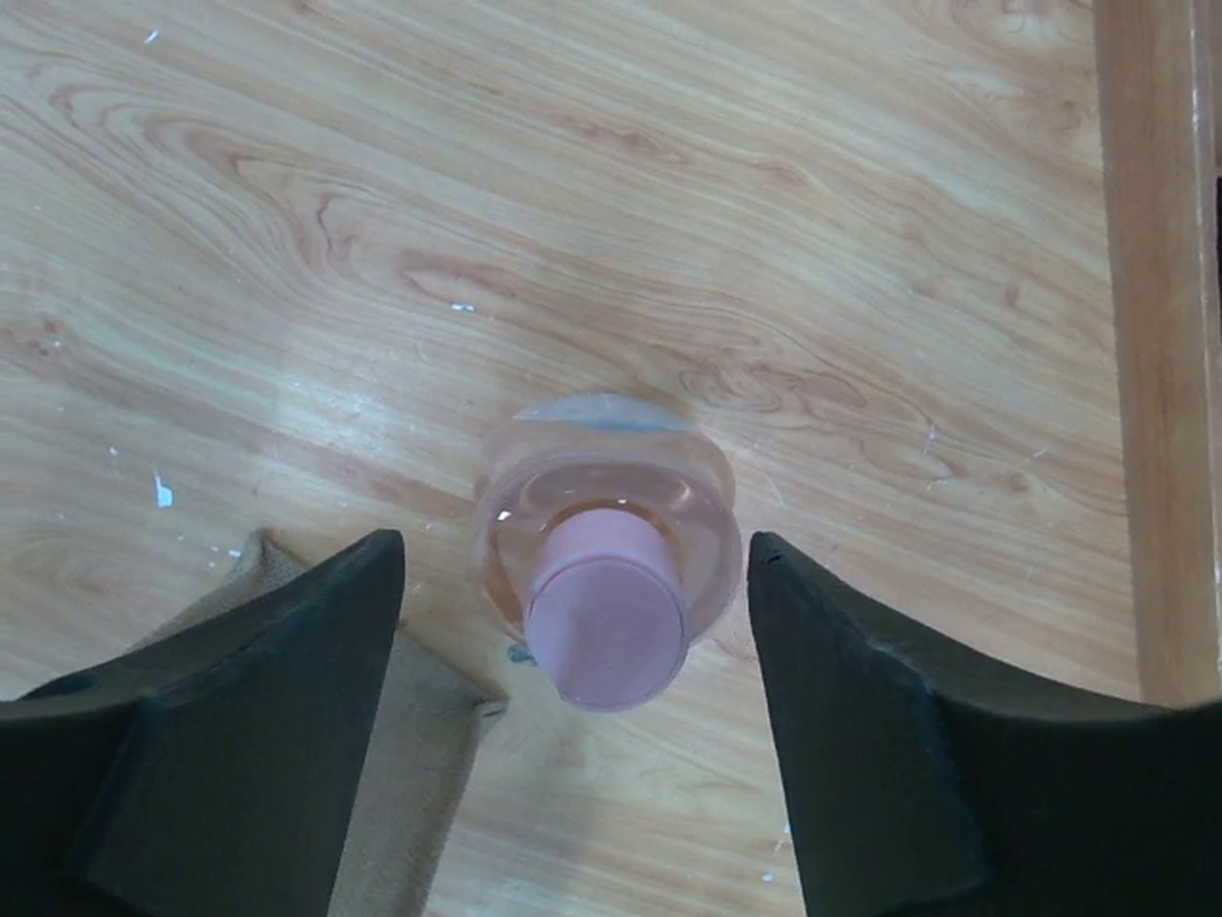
(1) Could you tell me the width of the pink cap? Use metres. Roughly is fine. Answer in a sentence.
Solution: The physical width of the pink cap comes out to 0.03 m.
(2) From the camera, how far is the pink cap? Use metres. Roughly is fine. Answer in a sentence.
Solution: The range from the camera to the pink cap is 0.13 m.
